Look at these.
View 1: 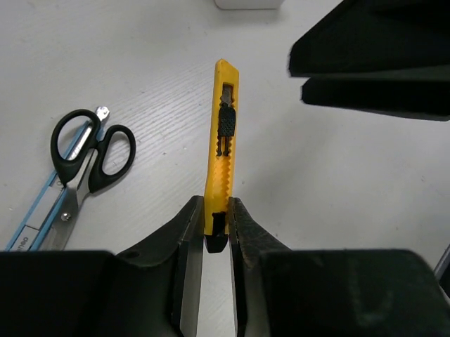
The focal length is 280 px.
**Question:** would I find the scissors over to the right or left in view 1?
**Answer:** left

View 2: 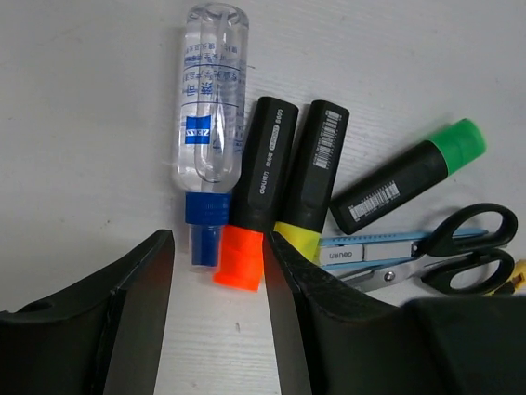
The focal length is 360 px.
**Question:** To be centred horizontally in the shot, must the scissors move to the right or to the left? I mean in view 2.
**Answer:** left

